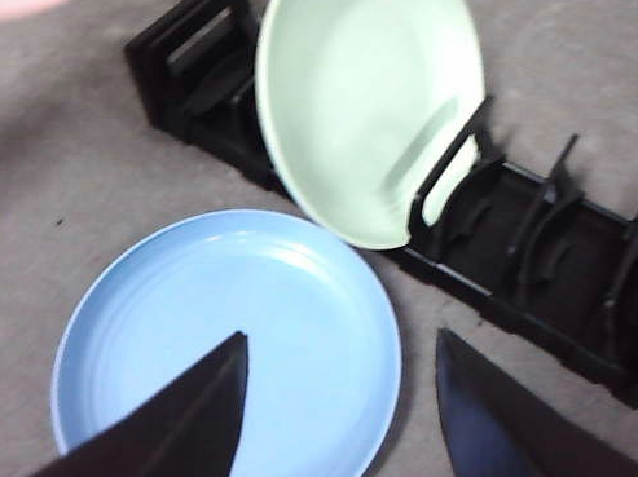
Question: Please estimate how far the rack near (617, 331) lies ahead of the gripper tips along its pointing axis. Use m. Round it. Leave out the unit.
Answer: 0.20

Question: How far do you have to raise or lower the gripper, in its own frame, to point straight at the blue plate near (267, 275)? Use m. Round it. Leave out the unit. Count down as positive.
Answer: +0.11

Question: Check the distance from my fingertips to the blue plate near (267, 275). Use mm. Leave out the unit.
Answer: 274

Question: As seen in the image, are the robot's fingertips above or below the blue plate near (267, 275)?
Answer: below

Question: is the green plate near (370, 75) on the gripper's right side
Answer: yep

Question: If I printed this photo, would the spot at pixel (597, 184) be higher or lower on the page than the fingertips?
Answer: higher

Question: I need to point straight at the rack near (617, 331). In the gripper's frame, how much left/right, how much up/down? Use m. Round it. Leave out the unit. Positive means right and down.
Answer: (+0.17, +0.13)

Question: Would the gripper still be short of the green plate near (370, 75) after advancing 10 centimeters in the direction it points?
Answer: yep

